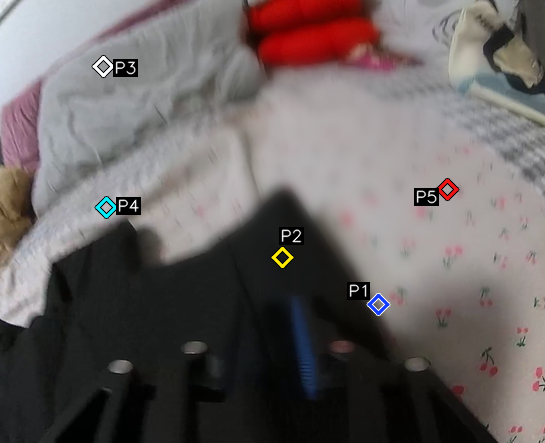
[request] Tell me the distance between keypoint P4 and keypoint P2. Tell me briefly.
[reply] About 34.5 cm.
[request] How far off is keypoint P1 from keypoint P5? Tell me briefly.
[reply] About 11.1 cm apart.
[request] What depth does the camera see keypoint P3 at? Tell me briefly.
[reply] The depth is 49.5 cm.
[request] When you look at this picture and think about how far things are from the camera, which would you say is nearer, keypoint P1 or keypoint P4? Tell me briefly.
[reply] It's keypoint P1.
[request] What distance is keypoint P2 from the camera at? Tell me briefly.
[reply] It's 17.0 cm away.
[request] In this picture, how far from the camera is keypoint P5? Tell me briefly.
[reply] Keypoint P5 sits about 16.6 cm away.
